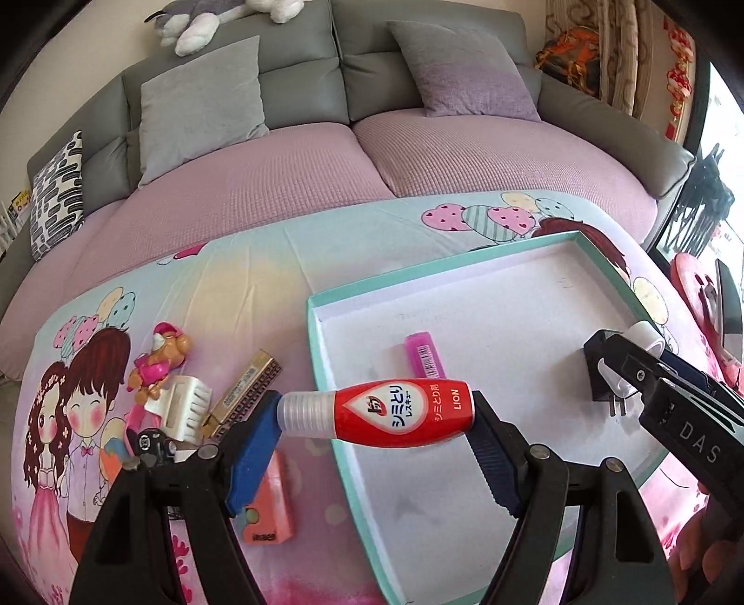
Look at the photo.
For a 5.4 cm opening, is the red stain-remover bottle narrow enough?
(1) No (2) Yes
2
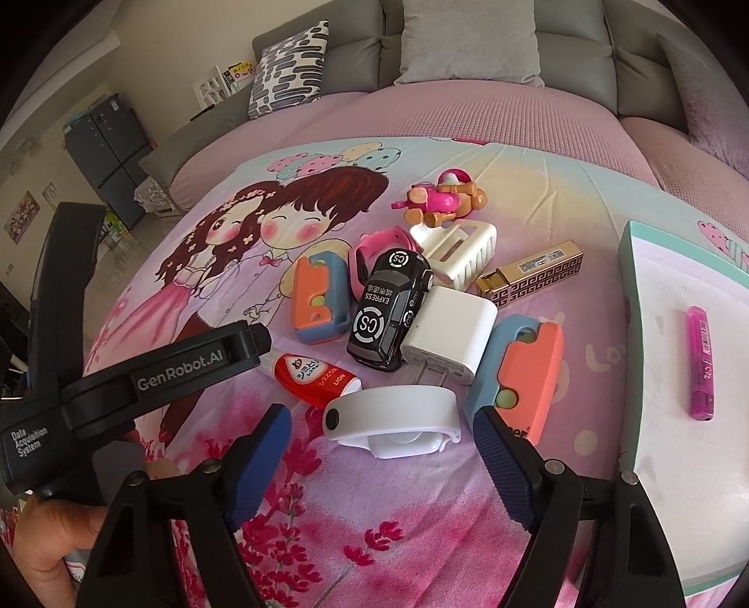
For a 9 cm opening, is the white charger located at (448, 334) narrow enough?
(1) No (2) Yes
2
